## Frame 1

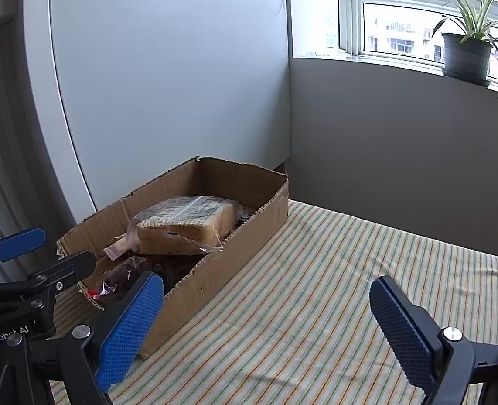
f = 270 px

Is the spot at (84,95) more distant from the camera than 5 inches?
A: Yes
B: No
A
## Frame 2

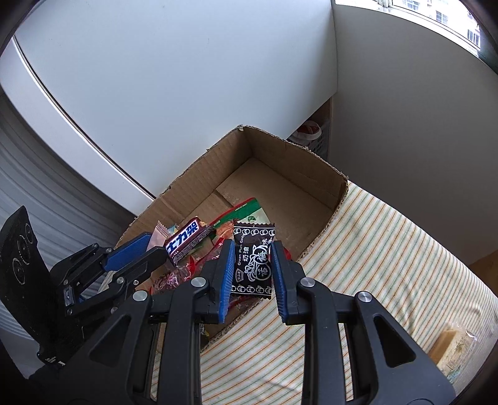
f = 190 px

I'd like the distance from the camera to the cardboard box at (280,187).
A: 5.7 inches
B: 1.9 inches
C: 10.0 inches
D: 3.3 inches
C
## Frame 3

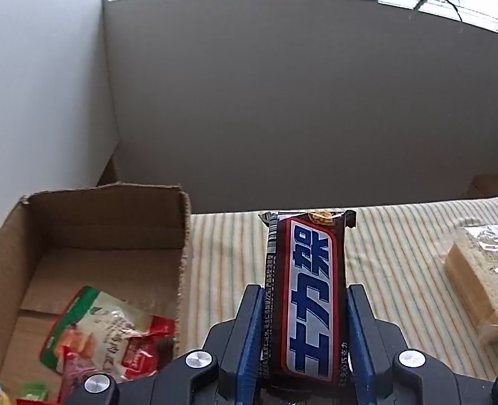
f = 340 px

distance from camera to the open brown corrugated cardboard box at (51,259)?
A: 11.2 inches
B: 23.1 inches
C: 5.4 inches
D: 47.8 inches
A
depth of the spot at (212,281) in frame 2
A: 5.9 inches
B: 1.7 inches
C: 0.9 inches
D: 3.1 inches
D
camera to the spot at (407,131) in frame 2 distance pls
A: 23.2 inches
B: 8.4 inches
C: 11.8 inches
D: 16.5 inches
D
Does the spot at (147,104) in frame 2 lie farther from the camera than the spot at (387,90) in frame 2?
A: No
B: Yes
A
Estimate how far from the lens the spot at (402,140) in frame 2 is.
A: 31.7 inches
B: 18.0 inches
B
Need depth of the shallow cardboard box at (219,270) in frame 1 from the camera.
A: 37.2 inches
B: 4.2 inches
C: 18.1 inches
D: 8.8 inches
D
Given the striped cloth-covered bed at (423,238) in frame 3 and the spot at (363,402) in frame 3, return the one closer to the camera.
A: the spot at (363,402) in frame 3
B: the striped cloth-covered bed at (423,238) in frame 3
A
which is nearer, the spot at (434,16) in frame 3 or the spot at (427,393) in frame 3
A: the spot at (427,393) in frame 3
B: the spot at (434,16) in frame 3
A
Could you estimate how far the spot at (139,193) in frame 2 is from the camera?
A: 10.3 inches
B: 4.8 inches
A
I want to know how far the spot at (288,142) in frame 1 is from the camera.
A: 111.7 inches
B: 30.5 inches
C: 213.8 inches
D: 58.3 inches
B
